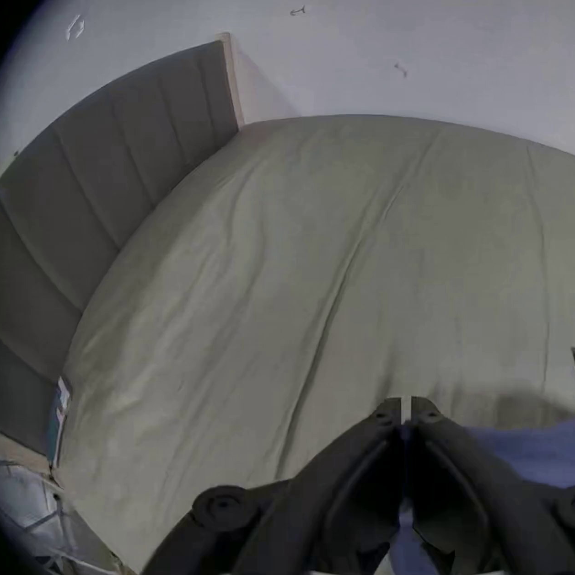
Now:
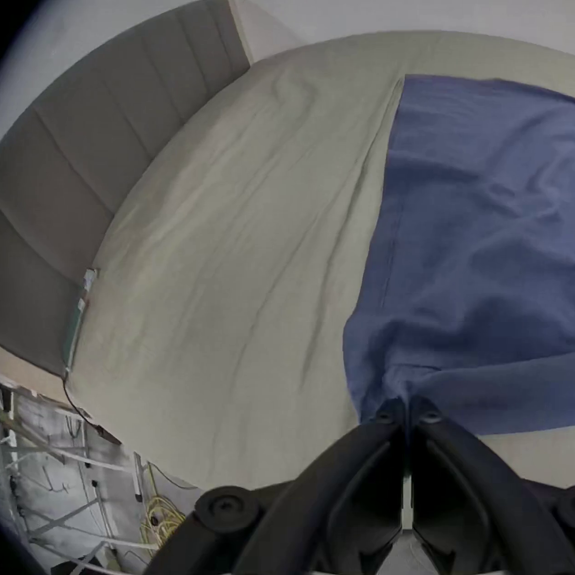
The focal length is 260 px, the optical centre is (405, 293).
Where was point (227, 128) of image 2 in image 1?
[178, 265]
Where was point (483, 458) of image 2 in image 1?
on the gripper
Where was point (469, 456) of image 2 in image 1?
on the gripper
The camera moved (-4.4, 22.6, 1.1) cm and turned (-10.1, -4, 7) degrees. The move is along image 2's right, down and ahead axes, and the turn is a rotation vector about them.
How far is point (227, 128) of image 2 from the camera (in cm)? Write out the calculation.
In image 1: (178, 265)
Lens distortion: too large to triangulate
Depth by eye ≈ 31.9 cm
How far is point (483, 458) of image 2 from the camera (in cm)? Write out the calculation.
In image 1: it moves with the camera, so can't triangulate
Depth by eye ≈ 6.4 cm
